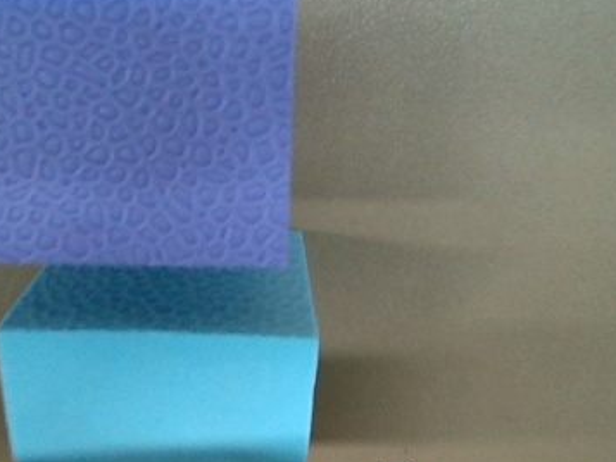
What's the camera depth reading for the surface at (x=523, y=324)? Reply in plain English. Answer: Depth: 18.8 centimetres.
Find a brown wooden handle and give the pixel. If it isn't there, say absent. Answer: absent
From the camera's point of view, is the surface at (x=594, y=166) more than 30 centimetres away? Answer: Nope
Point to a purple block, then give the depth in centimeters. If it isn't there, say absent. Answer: (x=106, y=64), 9.5 centimetres
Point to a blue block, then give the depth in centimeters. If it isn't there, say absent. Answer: (x=159, y=426), 12.4 centimetres
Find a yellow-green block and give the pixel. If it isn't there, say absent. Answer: absent
